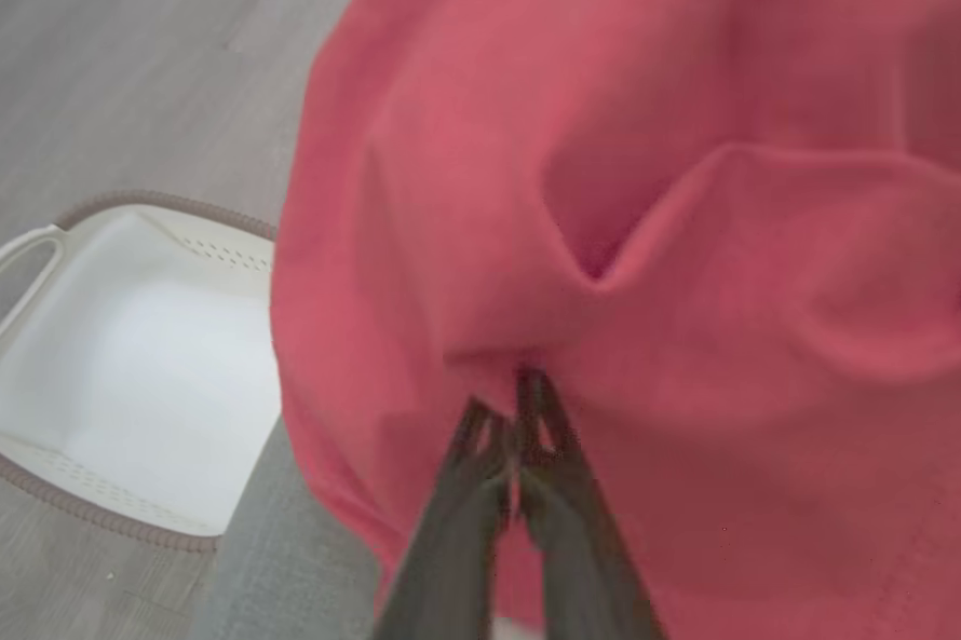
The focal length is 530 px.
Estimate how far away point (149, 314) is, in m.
0.459
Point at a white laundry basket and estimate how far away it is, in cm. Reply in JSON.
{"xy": [110, 399], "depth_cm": 42.5}
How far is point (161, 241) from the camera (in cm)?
46.3
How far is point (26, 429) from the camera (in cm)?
38.9
